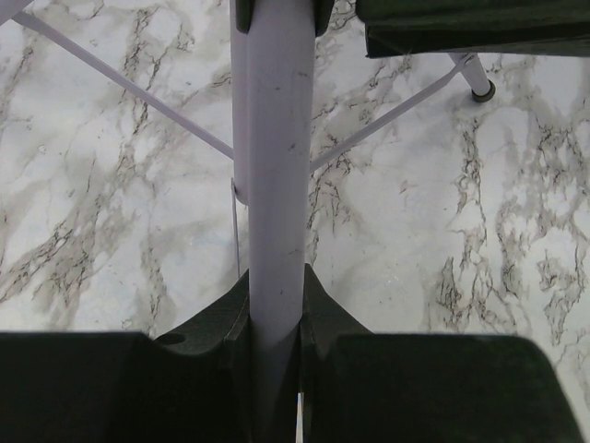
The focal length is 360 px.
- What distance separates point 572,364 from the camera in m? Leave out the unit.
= 0.270
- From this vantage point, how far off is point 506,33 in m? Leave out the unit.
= 0.075
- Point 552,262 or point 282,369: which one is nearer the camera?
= point 282,369
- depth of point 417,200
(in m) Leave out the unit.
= 0.295
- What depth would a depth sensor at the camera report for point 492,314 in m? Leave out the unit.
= 0.273
